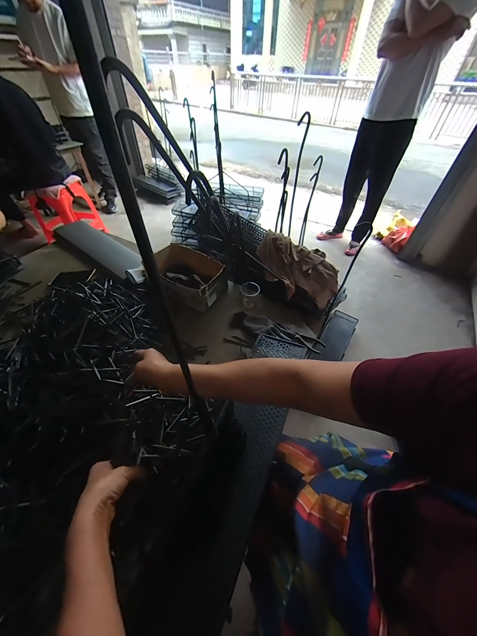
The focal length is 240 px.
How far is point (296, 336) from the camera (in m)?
0.771
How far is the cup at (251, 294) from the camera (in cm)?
88.6
